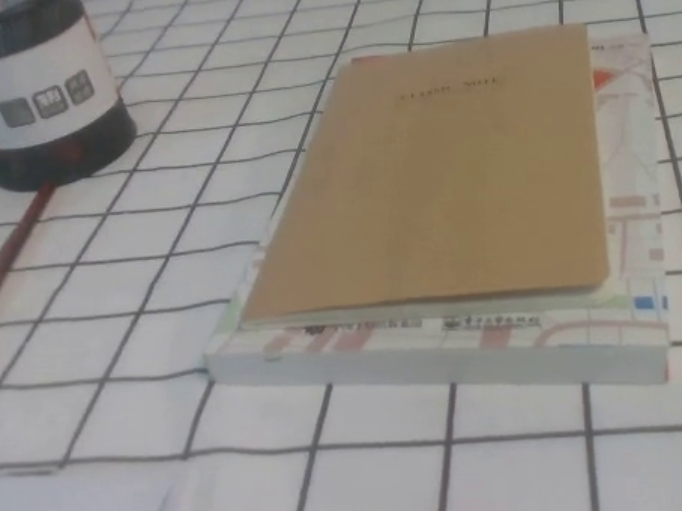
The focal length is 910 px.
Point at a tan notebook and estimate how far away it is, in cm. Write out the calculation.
Pixel: (446, 184)
Endpoints: (294, 187), (597, 154)
Apparent span = sqrt((597 - 294)^2 + (187 - 154)^2) = 305 px
Actual span ≈ 13.9 cm
Distance = focal length * actual span / apparent span = 910 * 13.9 / 305 = 41.5 cm
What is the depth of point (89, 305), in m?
0.411
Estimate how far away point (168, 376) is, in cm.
36.4
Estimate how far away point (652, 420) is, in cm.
30.7
